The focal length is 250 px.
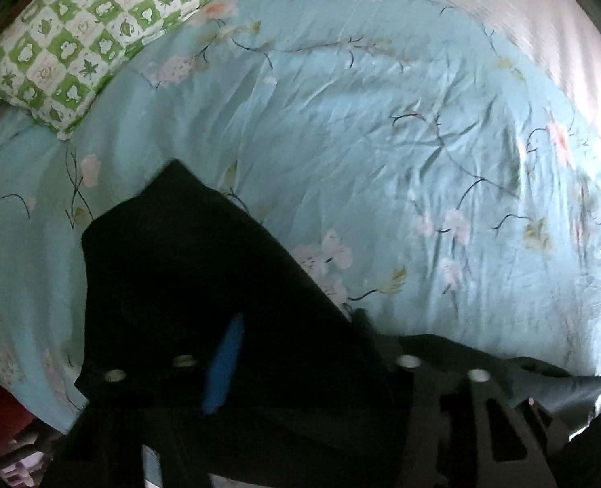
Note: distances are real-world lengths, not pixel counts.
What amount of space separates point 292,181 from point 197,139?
3.43 inches

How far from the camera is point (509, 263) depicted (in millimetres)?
165

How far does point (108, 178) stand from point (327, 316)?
0.206m

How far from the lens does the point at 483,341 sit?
0.495ft

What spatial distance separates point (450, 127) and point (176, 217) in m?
0.251

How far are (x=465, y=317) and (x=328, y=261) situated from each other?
0.388 ft

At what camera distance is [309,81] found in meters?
0.189

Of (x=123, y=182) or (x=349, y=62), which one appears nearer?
(x=123, y=182)

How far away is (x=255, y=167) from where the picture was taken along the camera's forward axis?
0.572 ft

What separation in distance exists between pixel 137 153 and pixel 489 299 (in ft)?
1.045

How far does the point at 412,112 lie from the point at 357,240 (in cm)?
13.6

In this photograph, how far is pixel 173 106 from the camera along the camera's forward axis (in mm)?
179

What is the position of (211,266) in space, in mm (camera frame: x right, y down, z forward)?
(-55, 14, 147)

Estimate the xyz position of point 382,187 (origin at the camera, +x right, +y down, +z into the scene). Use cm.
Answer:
(6.1, -4.2, 17.4)

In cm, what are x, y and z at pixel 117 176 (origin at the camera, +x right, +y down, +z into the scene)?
(-15.4, -5.8, 16.2)

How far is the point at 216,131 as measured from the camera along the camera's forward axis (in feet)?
0.583

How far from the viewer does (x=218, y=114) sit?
18.0cm

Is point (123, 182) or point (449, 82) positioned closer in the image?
point (123, 182)

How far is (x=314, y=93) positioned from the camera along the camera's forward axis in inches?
7.36

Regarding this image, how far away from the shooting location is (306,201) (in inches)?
6.70
